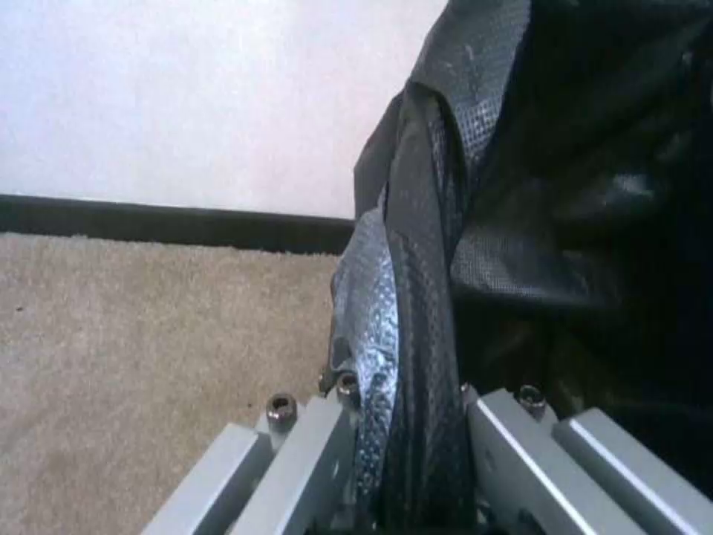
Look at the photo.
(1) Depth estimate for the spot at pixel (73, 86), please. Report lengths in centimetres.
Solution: 42.2 cm
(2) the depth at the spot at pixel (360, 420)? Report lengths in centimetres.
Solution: 9.7 cm
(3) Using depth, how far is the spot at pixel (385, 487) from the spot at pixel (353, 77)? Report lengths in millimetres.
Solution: 404 mm
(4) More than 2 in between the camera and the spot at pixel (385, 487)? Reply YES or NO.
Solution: YES
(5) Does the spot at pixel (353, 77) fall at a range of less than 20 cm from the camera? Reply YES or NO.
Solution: NO
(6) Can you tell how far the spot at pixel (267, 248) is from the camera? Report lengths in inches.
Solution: 22.8 in
